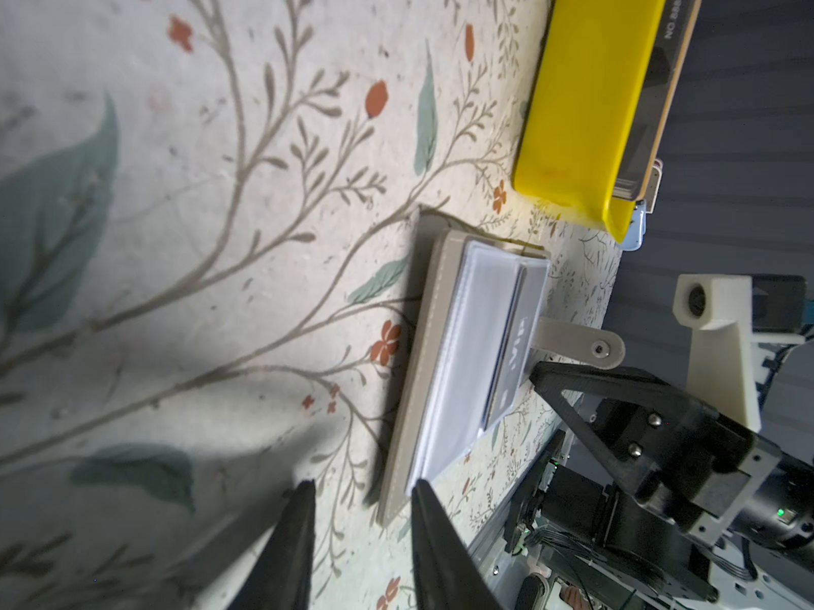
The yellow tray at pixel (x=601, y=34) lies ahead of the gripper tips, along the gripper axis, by 3.8 inches.
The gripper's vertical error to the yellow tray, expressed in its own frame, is 4.6 inches up.
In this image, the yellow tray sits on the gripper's right.
